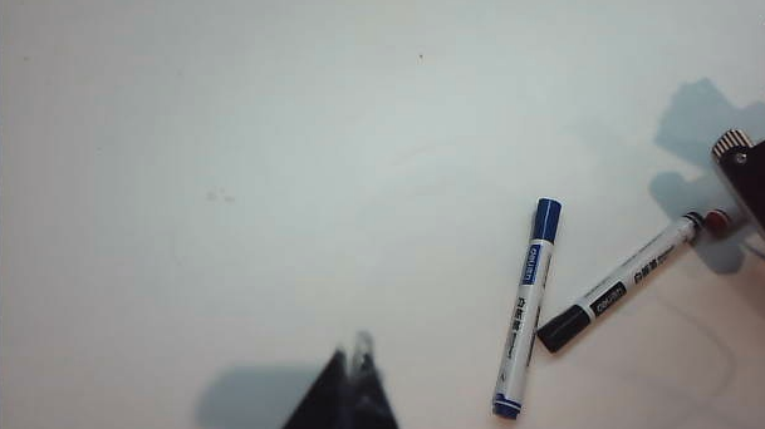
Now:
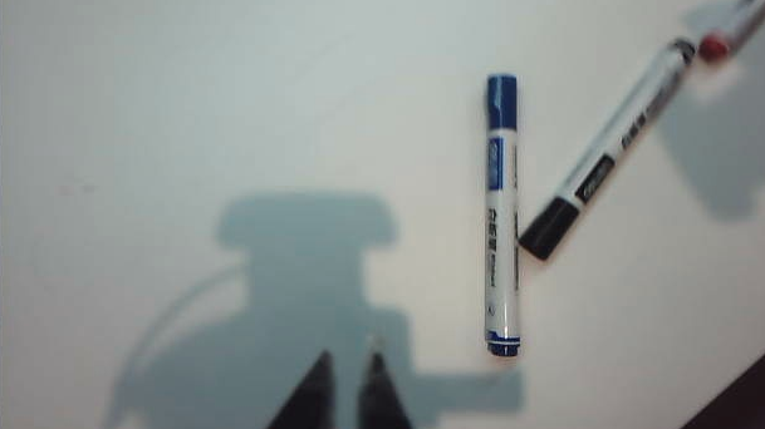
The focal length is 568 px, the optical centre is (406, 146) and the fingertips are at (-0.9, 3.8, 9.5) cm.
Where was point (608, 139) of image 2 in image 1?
[625, 272]
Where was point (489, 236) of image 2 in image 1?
[515, 318]
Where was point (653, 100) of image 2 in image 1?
[665, 252]
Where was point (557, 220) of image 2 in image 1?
[571, 322]
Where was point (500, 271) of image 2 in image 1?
[517, 347]
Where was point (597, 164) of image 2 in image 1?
[612, 288]
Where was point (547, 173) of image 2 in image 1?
[571, 285]
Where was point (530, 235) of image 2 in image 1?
[548, 328]
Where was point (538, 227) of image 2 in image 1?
[555, 323]
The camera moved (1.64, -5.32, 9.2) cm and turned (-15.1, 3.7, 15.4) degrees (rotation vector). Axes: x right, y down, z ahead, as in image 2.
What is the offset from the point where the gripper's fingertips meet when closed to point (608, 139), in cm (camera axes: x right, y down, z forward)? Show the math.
Same point in image 1: (625, 272)
Lens distortion: small
With the camera's turn undone = (625, 272) rotated by (15.1, -3.7, -15.4) degrees = (587, 65)
Disparity in y = 65 - 139 = -74 px
Pixels from centre = 65 - 146 = -81 px
Depth = (focal length × move down - pixels from centre × move ahead) / disparity = (568 × (-5.32) - (-81) × 9.2) / (-74) = (-3021.76 - (-745.2)) / (-74) = -2276.56 / (-74) = 30.8 cm
Right of the camera = (x - centre x) × depth / focal length = (608 - 406) × 30.8 / 568 = 11.0 cm
Down from the camera = (y - centre y) × depth / focal length = (139 - 146) × 30.8 / 568 = -0.4 cm
From the fingertips = (right, down, depth) - fingertips = (11.0, -0.4, 30.8) - (-0.9, 3.8, 9.5) = (11.9, -4.2, 21.3) cm
Is that point where the fingertips would close? no
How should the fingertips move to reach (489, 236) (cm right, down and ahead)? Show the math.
Same point in image 1: (515, 318)
Lens distortion: small
With the camera's turn undone = (515, 318) rotated by (15.1, -3.7, -15.4) degrees = (495, 136)
Disparity in y = 136 - 236 = -100 px
Pixels from centre = 136 - 146 = -10 px
Depth = (focal length × move down - pixels from centre × move ahead) / disparity = (568 × (-5.32) - (-10) × 9.2) / (-100) = (-3021.76 - (-92)) / (-100) = -2929.76 / (-100) = 29.3 cm
Right of the camera = (x - centre x) × depth / focal length = (489 - 406) × 29.3 / 568 = 4.3 cm
Down from the camera = (y - centre y) × depth / focal length = (236 - 146) × 29.3 / 568 = 4.6 cm
From the fingertips = (right, down, depth) - fingertips = (4.3, 4.6, 29.3) - (-0.9, 3.8, 9.5) = (5.2, 0.8, 19.8) cm
Is that point where the fingertips would close? no
